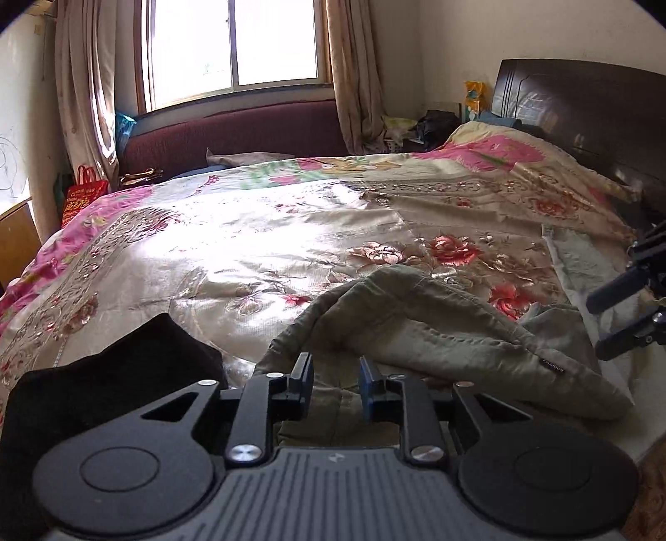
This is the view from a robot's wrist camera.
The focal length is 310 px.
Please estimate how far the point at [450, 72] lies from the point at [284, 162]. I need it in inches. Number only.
61.6
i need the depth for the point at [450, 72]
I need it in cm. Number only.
168.4
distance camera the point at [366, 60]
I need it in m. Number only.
1.775
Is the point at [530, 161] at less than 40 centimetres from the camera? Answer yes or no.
no
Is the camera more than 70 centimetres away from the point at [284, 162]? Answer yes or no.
yes
